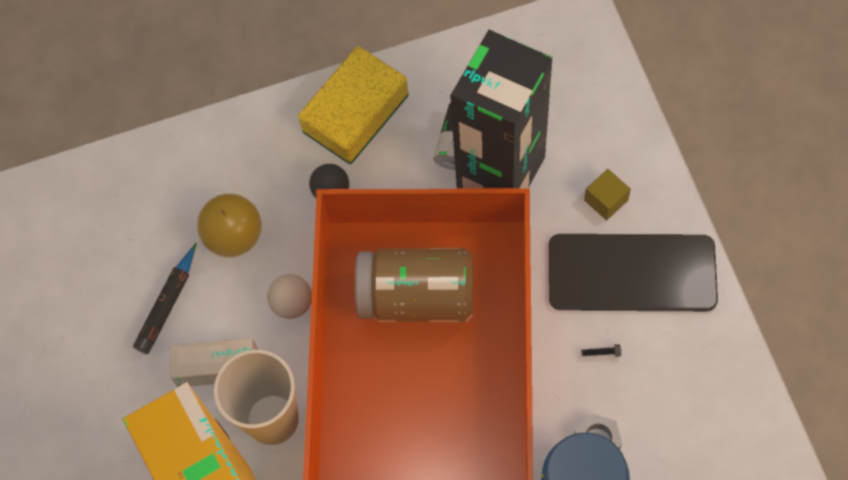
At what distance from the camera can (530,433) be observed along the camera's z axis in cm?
124.1

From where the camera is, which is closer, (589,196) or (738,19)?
(589,196)

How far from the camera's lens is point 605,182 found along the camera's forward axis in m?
1.37

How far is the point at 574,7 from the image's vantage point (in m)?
1.48

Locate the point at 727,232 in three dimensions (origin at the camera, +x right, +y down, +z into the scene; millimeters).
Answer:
(435, -11, 2036)

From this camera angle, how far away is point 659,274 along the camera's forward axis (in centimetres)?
136.0

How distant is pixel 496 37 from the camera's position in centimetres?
123.6

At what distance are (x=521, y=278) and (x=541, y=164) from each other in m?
0.12

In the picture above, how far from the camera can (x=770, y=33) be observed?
2.15 m

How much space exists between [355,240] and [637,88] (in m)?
0.33

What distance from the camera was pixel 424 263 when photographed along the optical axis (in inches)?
51.51

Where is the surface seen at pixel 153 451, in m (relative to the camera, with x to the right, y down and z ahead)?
(-0.198, 0.154, 1.038)

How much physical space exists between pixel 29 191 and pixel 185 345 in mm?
251

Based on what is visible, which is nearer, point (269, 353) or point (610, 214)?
point (269, 353)

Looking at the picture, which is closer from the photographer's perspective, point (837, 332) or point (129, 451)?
point (129, 451)

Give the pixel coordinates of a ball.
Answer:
(328, 178)

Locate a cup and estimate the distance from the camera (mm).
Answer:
[258, 396], 1330 mm

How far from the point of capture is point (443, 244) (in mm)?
1388

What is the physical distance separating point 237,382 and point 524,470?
27.4 centimetres
